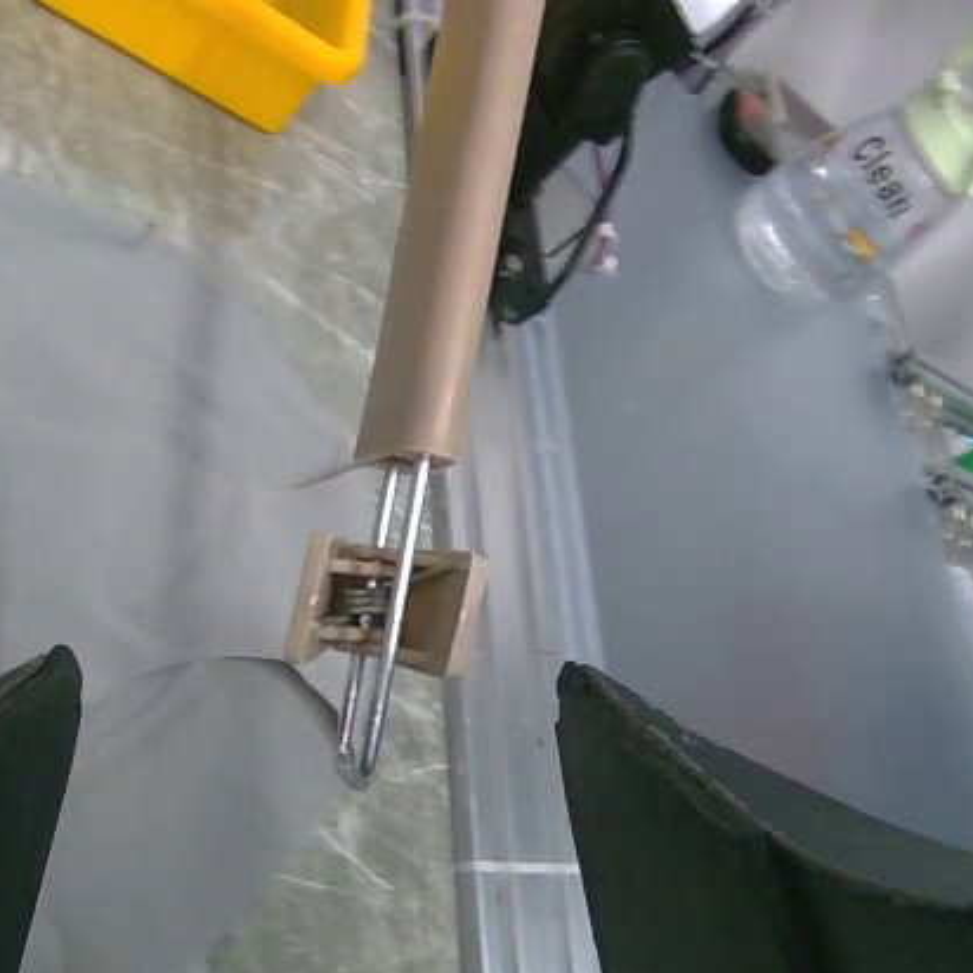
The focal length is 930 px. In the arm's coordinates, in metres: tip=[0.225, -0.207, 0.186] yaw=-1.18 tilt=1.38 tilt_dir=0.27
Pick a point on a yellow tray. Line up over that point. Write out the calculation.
Yellow tray: at (253, 57)
Spot straight below the gripper: (316, 682)
Gap right in the picture ≈ 0.027 m, ignoring height (the point only appears left of the landing spot because of the viewpoint)
Gap up in the picture ≈ 0.348 m
Picture right, in the arm's axes = (cos(yaw), sin(yaw)) = (cos(-1.18), sin(-1.18)) = (0.381, -0.925)
Picture up, in the arm's axes = (-sin(yaw), cos(yaw)) = (0.925, 0.381)
Move = gap right × picture right + gap up × picture up = 0.027 × (0.381, -0.925) + 0.348 × (0.925, 0.381) = (0.332, 0.108) m
Target = tip + move = (0.225, -0.207) + (0.332, 0.108) = (0.557, -0.099) m
Distance to move = √(0.332² + 0.108²) = 0.349 m
Lined up already (within 0.02 m)? 0.349 ≥ 0.02, so no
